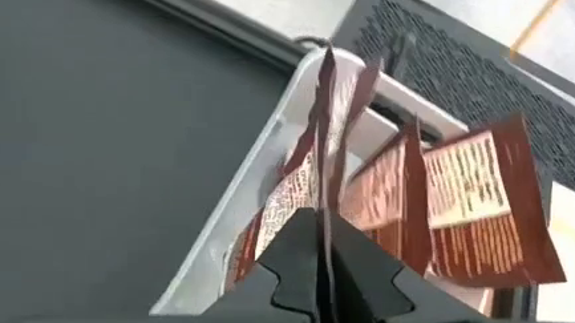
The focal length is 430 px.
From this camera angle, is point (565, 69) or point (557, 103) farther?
point (565, 69)

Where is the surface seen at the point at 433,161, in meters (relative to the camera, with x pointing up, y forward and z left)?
(0.000, 0.247, -0.083)

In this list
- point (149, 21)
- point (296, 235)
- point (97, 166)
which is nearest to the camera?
point (296, 235)

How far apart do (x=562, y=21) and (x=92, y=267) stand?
7.303 feet

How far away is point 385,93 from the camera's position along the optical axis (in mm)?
250

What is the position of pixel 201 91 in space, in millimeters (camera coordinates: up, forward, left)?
(49, 299, 60)

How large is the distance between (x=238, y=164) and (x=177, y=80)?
0.07 metres

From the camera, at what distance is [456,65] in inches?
30.75

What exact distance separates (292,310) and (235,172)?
22.9cm

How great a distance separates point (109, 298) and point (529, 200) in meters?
0.22

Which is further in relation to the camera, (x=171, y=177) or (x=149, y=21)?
(x=149, y=21)

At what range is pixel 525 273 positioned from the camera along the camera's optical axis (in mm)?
198

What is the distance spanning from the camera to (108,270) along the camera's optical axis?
0.798ft

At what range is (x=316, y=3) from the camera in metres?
1.50

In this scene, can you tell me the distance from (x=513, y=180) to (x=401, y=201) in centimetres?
6.0

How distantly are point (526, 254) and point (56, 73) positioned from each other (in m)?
0.29

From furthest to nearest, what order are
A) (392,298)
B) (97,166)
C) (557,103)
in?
(557,103) > (97,166) > (392,298)

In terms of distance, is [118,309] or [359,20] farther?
[359,20]

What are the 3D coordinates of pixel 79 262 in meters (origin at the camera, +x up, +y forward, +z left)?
(-0.057, 0.240, 0.117)

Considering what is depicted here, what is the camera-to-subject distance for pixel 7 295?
225mm

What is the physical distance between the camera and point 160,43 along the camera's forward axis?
0.993 feet

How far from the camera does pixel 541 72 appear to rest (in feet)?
5.72

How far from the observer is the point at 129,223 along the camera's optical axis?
25.5 centimetres
